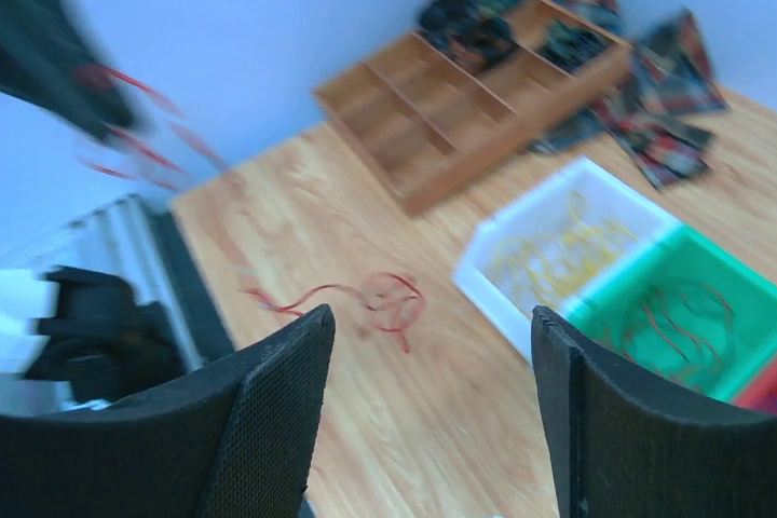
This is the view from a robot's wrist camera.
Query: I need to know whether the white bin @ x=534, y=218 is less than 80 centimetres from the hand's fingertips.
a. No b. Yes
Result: b
